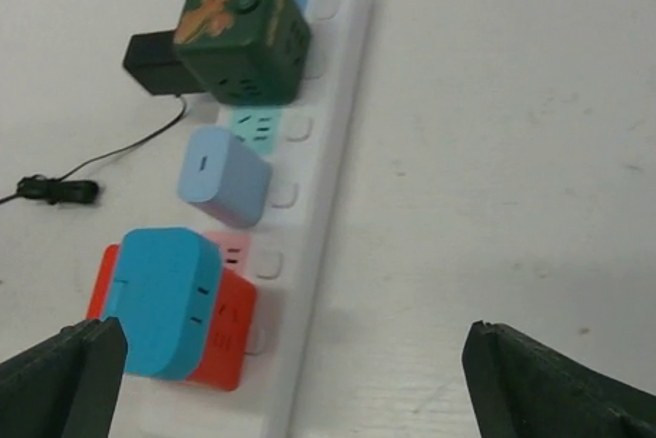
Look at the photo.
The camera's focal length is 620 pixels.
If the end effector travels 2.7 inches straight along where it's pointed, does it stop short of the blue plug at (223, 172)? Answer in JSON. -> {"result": true}
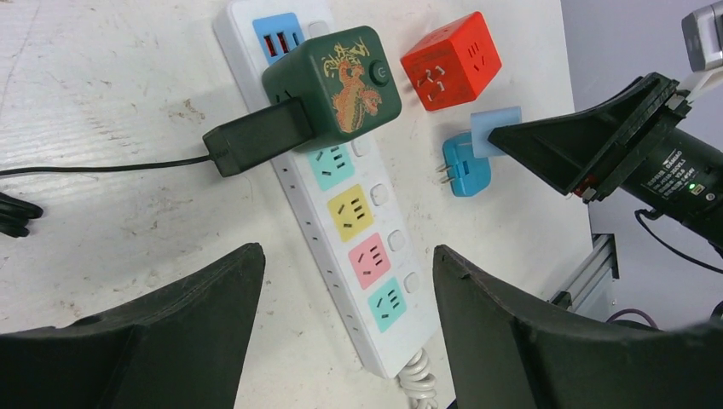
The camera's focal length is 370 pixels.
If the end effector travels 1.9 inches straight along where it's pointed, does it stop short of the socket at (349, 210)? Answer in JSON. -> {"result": true}
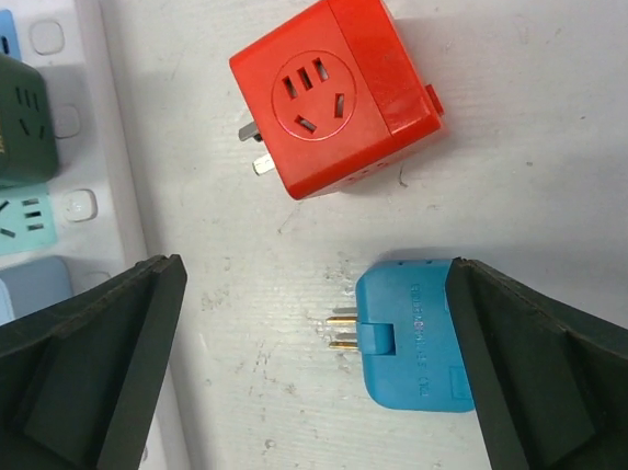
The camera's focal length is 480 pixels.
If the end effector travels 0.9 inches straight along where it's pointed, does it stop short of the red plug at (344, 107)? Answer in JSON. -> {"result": true}
